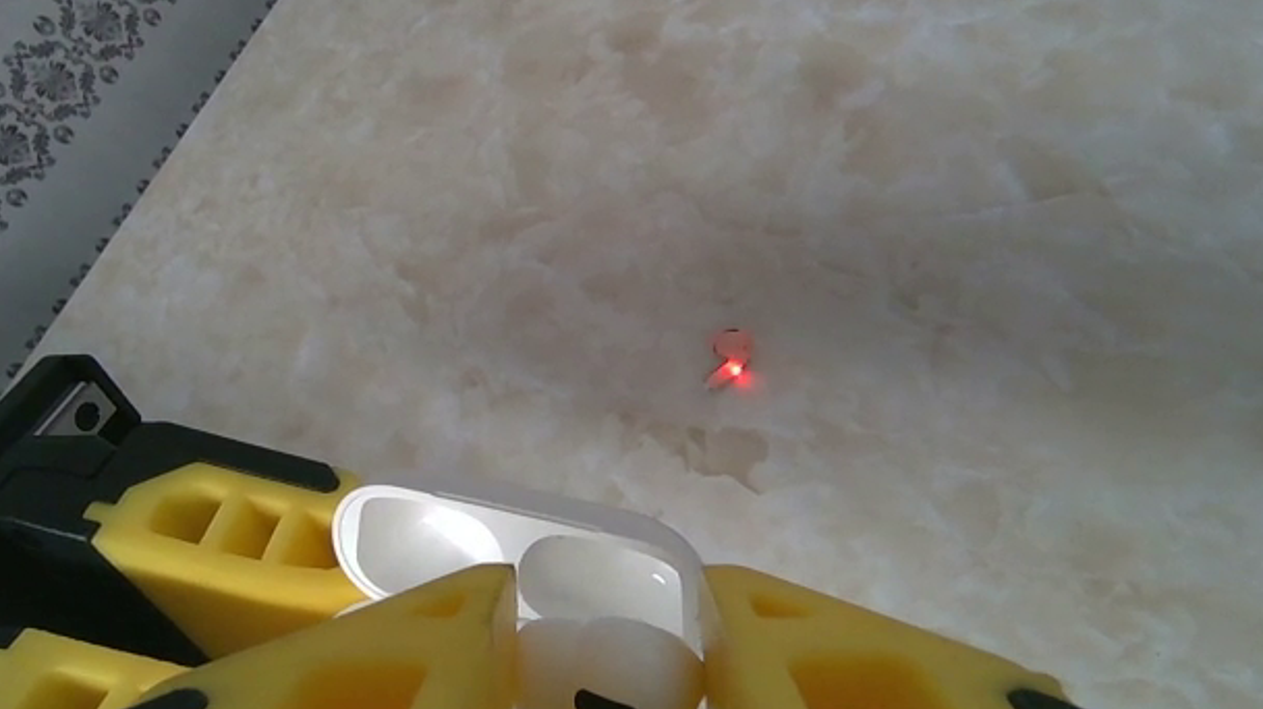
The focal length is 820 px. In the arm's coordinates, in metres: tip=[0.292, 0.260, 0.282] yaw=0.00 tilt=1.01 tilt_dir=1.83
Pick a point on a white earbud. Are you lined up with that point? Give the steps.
White earbud: pixel (612, 683)
Going straight down, the gripper lands at: (611, 605)
Error right in the image ≈ 0.000 m
Error up in the image ≈ -0.008 m
Image right, in the arm's axes = (cos(yaw), sin(yaw)) = (cos(0.00), sin(0.00)) = (1.000, 0.000)
Image up, in the arm's axes = (-sin(yaw), cos(yaw)) = (0.000, 1.000)
Move = error right * image right + error up * image up = 0.000 * (1.000, 0.000) + (-0.008) * (0.000, 1.000) = (0.000, -0.008) m
Goal = tip + move = (0.292, 0.260) + (0.000, -0.008) = (0.292, 0.252) m
Length of the move = sqrt(0.000^2 + (-0.008)^2) = 0.008 m
Lined up (within 0.02 m)? 0.008 < 0.02, so yes
